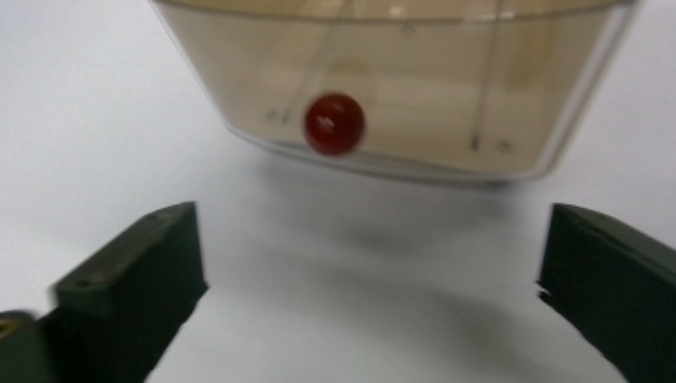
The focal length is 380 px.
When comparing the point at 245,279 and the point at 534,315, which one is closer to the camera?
the point at 534,315

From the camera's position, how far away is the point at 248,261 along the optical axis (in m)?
0.149

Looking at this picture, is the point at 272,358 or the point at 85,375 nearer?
the point at 85,375

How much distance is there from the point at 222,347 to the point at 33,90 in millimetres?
238

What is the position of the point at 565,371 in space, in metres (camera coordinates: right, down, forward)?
(0.067, 0.053, 0.109)

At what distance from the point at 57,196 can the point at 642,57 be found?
289 millimetres

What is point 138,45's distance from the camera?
0.843ft

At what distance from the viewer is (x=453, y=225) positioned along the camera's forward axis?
14.1cm

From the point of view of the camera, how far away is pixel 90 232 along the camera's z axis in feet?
0.568

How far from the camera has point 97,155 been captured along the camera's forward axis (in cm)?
20.2

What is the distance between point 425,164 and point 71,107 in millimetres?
220

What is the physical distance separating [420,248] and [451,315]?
26 mm

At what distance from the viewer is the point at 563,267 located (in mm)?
82

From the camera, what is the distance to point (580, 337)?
113 mm

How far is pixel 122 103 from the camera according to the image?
0.733ft

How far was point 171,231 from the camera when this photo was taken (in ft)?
0.251

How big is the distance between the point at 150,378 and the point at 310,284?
0.065 metres

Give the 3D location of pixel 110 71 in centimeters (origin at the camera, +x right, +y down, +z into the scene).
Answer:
(-15.0, -7.9, 24.6)

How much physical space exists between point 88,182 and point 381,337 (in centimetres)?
16.7

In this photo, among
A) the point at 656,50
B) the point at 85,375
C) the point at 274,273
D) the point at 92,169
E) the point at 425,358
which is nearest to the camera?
the point at 85,375

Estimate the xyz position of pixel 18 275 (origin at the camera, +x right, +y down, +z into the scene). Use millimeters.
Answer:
(-144, 38, 168)

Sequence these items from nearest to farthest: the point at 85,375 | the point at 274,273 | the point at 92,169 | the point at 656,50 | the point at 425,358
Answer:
the point at 85,375 → the point at 425,358 → the point at 274,273 → the point at 656,50 → the point at 92,169

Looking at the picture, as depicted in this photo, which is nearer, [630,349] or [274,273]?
[630,349]
